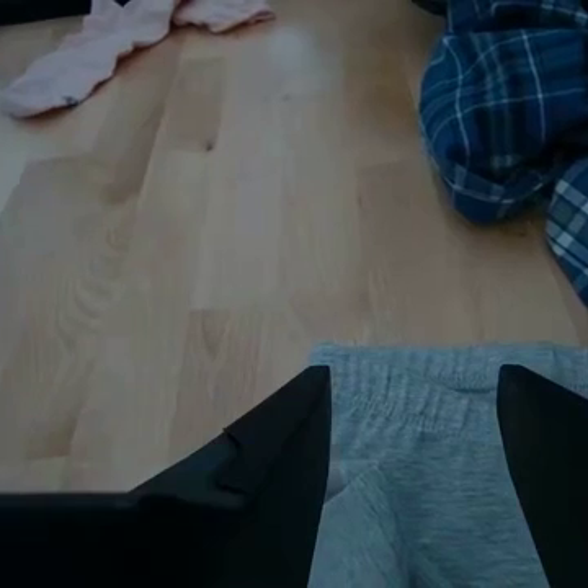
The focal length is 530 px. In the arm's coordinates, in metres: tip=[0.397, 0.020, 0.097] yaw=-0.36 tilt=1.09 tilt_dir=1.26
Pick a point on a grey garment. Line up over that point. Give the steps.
Grey garment: at (422, 528)
Going straight down, the gripper lands at: (419, 535)
Gap right in the picture: about 0.001 m
Gap up in the picture: about 0.003 m
Picture right, in the arm's axes = (cos(yaw), sin(yaw)) = (cos(-0.36), sin(-0.36)) = (0.936, -0.352)
Picture up, in the arm's axes = (-sin(yaw), cos(yaw)) = (0.352, 0.936)
Move = gap right * picture right + gap up * picture up = 0.001 * (0.936, -0.352) + 0.003 * (0.352, 0.936) = (0.002, 0.002) m
New position = tip + move = (0.397, 0.020) + (0.002, 0.002) = (0.399, 0.022) m
Distance to move = sqrt(0.002^2 + 0.002^2) = 0.003 m
Lined up before moving (within 0.02 m)? 0.003 < 0.02, so yes
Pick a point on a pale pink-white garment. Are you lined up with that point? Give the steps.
Pale pink-white garment: at (121, 30)
Going straight down, the gripper lands at: (419, 535)
Gap right in the picture: about -0.216 m
Gap up in the picture: about 0.389 m
Picture right, in the arm's axes = (cos(yaw), sin(yaw)) = (cos(-0.36), sin(-0.36)) = (0.936, -0.352)
Picture up, in the arm's axes = (-sin(yaw), cos(yaw)) = (0.352, 0.936)
Move = gap right * picture right + gap up * picture up = -0.216 * (0.936, -0.352) + 0.389 * (0.352, 0.936) = (-0.065, 0.440) m
New position = tip + move = (0.397, 0.020) + (-0.065, 0.440) = (0.332, 0.460) m
Distance to move = sqrt((-0.065)^2 + 0.440^2) = 0.445 m
Lined up (within 0.02 m)? 0.445 >= 0.02, so no
